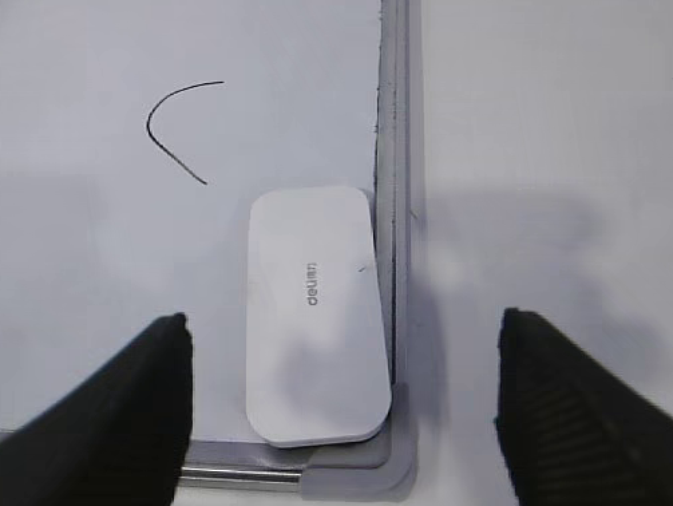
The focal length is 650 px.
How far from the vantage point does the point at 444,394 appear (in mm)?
326

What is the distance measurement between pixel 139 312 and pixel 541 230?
0.225 meters

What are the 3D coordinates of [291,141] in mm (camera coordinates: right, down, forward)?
(-28, -69, 404)

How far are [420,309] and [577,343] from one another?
8.1 centimetres

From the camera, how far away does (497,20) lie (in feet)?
1.538

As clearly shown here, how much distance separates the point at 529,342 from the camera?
0.104 meters

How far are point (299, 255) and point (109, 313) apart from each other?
0.106 metres

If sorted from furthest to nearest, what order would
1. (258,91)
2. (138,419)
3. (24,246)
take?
(258,91), (24,246), (138,419)

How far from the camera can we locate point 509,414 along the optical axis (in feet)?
0.376

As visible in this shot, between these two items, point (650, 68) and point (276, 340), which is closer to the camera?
point (276, 340)

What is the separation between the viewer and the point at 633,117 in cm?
41.8

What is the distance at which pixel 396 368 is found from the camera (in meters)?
0.320

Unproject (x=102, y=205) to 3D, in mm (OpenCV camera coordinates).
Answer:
(-135, -28, 382)

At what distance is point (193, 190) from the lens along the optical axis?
1.266ft

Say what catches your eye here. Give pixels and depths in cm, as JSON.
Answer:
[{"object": "eraser", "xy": [317, 313], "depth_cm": 30.4}]

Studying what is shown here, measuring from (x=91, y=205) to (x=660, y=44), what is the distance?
393mm

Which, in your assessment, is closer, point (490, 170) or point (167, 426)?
point (167, 426)

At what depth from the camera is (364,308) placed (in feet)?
0.997
